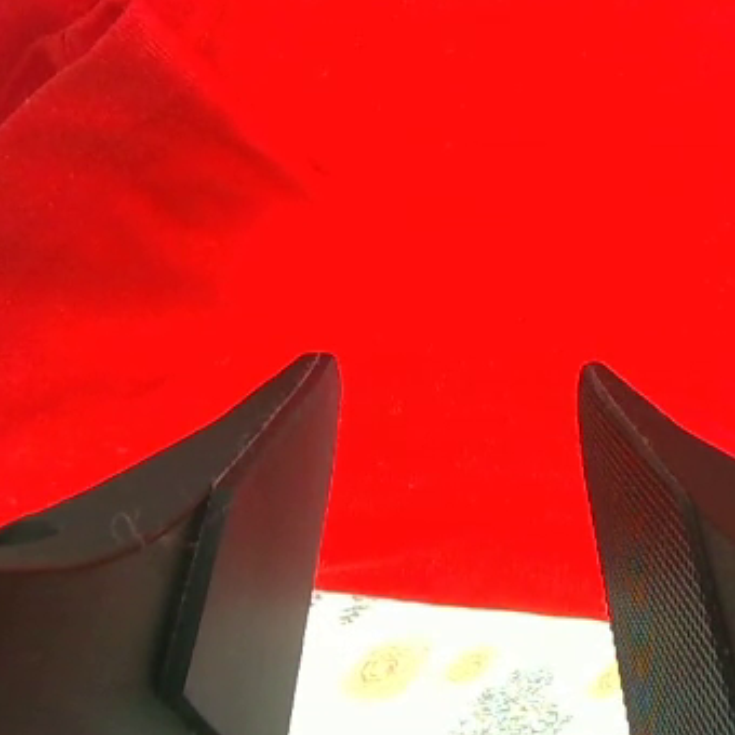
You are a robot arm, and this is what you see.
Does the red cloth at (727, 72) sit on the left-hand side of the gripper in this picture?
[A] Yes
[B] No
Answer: [B]
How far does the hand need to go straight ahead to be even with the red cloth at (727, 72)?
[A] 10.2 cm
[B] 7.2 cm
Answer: [A]
